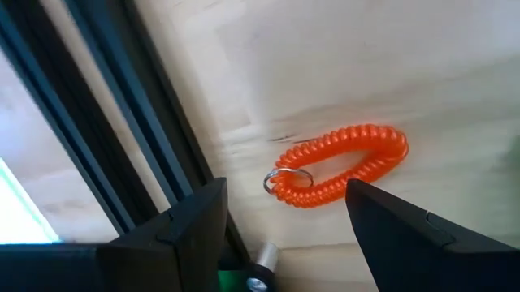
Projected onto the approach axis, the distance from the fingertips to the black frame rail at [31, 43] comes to 4.5 centimeters.
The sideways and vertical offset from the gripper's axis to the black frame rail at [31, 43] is 12.7 centimeters to the left and 6.0 centimeters up.
